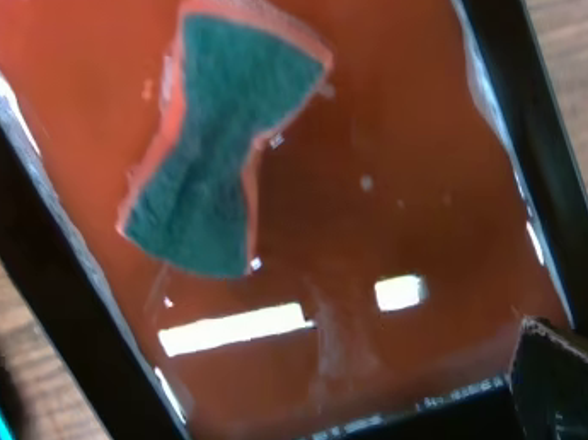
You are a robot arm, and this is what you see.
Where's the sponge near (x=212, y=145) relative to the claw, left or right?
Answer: Left.
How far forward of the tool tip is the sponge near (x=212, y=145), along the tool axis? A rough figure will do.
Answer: Approximately 10 centimetres.
